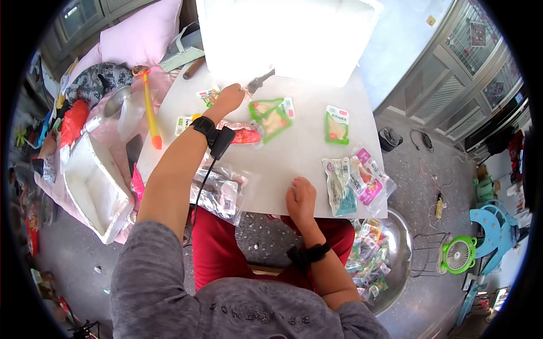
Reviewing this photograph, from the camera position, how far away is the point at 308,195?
0.39 meters

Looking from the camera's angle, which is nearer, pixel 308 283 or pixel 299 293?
pixel 299 293

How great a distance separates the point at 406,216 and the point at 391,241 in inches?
11.77

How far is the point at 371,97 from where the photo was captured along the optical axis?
999 millimetres

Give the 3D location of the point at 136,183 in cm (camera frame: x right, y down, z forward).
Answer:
(-41.0, 4.1, 40.2)

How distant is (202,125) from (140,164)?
30.1cm

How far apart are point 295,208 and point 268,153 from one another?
6.95 inches

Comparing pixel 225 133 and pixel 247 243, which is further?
pixel 247 243

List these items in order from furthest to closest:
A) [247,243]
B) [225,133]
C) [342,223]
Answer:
[247,243], [342,223], [225,133]

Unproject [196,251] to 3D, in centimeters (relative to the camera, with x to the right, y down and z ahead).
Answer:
(-20.4, 22.1, 39.9)

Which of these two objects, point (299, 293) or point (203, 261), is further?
point (203, 261)

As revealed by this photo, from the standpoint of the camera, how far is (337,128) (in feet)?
1.69

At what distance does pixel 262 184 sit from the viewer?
0.44 meters

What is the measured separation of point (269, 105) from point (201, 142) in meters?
0.29

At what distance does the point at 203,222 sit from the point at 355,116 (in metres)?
0.59

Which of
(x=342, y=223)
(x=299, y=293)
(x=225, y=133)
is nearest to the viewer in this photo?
(x=299, y=293)

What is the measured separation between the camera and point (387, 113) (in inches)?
44.30

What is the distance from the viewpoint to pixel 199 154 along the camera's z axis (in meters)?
0.32

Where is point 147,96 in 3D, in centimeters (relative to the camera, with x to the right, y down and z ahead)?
(-50.5, -29.6, 51.8)

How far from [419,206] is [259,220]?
4.059ft

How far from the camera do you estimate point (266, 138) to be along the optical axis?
1.593 ft

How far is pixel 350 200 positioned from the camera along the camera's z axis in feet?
1.42

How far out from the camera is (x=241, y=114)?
1.614 feet
